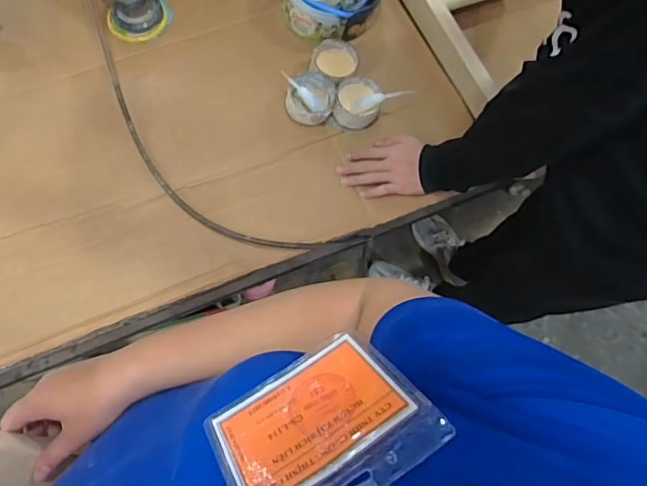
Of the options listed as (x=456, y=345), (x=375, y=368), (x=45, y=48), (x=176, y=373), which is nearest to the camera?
(x=375, y=368)

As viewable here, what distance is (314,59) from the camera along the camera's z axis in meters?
0.840

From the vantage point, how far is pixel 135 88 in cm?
79.8

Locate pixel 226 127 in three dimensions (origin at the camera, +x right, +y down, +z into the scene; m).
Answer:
(-0.175, -0.206, 0.824)

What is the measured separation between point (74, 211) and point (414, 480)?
714 mm

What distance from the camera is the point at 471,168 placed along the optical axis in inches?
28.35

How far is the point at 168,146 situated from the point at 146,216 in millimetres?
130

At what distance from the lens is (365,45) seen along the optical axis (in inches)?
35.59

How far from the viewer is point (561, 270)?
0.814 metres

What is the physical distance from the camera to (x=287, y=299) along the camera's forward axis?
0.435 metres

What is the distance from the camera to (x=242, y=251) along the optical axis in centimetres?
78.3

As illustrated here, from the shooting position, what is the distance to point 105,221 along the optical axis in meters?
0.751

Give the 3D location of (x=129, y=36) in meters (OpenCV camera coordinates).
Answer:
(-0.366, -0.390, 0.824)

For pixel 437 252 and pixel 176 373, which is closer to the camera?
pixel 176 373

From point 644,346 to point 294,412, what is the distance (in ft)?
5.289

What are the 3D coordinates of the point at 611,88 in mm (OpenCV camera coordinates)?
(274, -154, 510)

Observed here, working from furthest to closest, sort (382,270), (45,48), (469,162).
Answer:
(382,270)
(45,48)
(469,162)

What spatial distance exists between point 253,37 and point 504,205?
108.2 centimetres

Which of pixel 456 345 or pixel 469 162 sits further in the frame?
pixel 469 162

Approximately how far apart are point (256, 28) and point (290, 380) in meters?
0.784

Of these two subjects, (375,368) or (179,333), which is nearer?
(375,368)

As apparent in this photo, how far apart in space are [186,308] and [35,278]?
0.314 m

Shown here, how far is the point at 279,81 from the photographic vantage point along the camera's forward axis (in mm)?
861
